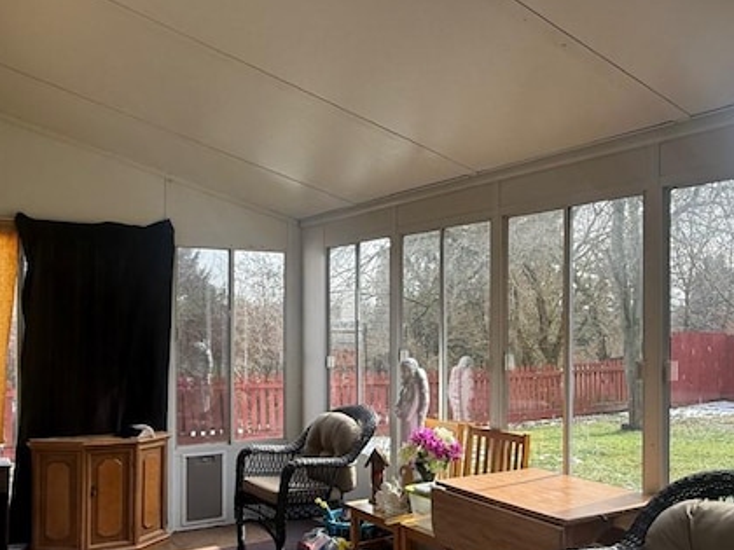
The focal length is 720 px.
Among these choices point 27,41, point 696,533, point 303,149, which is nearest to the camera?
point 696,533

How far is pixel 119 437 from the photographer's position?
14.9 feet

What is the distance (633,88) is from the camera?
2.68 m

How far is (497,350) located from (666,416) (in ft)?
3.43

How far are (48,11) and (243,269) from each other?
259cm

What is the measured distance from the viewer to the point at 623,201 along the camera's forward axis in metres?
3.20

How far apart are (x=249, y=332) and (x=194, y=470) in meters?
1.07

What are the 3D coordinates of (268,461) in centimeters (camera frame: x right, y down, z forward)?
(-65, 123, 468)

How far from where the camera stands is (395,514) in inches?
141

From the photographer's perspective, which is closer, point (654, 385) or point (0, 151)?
point (654, 385)

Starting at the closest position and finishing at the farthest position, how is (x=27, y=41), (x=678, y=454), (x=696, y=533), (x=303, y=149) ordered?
(x=696, y=533), (x=678, y=454), (x=27, y=41), (x=303, y=149)

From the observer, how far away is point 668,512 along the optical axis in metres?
2.42

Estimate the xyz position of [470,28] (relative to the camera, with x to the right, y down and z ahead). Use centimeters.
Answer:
(36, -85, 253)

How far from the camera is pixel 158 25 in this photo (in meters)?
2.97

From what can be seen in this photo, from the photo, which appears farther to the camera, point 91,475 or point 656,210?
point 91,475

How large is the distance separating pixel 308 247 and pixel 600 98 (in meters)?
3.11

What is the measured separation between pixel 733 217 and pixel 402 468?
2.03 m

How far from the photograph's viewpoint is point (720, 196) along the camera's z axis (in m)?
2.81

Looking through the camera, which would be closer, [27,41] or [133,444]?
[27,41]

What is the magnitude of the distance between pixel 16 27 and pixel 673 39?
2.72 meters

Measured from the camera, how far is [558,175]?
350cm

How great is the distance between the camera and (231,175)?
481cm

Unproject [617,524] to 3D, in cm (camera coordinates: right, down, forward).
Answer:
(95, 94, 266)
